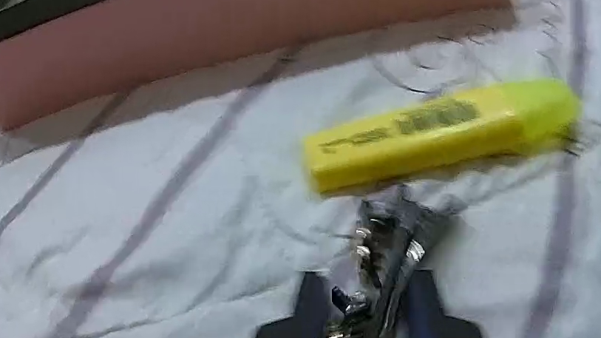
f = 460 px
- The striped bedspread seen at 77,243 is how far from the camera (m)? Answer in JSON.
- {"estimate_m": 0.134}
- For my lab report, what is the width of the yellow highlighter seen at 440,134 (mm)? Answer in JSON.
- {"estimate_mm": 27}
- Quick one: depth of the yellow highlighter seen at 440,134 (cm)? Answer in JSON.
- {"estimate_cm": 15.0}
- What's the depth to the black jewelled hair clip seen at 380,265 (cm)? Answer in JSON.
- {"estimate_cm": 12.4}
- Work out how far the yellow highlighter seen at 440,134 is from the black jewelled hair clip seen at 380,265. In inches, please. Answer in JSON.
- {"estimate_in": 2.0}
